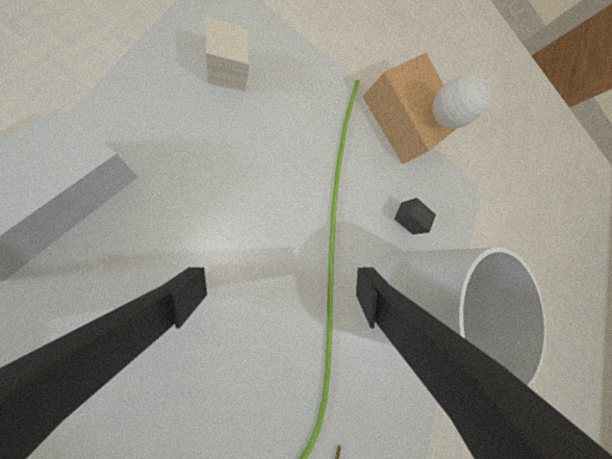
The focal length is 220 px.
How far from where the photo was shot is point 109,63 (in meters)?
0.15

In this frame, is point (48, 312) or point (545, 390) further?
point (545, 390)

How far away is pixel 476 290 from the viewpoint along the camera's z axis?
18.9 cm

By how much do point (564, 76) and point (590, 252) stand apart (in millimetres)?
1228

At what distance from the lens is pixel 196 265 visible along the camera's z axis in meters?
0.15

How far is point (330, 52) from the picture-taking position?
0.726ft

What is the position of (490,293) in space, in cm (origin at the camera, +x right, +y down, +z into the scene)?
(15.2, 5.3, 18.0)

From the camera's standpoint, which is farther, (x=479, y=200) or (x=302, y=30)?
(x=479, y=200)

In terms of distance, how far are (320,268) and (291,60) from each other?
0.632 feet

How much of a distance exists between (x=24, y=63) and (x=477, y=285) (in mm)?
353

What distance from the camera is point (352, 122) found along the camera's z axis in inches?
8.66

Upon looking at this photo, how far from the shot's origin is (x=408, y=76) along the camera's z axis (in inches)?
8.25

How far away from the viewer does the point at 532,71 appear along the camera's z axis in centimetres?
39.3

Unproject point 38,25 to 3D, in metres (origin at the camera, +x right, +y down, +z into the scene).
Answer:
(-0.166, -0.127, 0.135)

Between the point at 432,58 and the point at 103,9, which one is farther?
the point at 432,58

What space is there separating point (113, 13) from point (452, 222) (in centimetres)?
35.5

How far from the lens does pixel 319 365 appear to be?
0.17 metres
